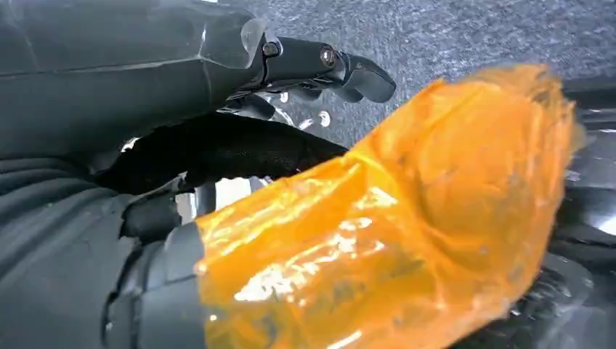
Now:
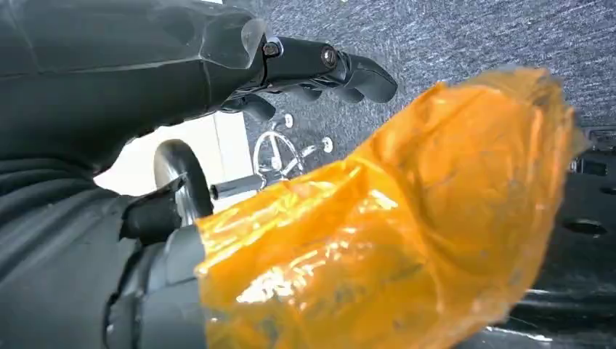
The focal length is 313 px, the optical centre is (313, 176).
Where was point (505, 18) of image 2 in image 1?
out of view
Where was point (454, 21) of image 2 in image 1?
out of view
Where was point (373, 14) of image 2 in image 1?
out of view
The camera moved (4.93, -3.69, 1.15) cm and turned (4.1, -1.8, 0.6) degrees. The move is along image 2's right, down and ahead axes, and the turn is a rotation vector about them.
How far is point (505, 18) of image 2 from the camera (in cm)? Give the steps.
Match in image 1: out of view, so can't triangulate
Depth ≈ 59.9 cm
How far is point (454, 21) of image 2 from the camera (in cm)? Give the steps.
Match in image 1: out of view, so can't triangulate
Depth ≈ 67.1 cm
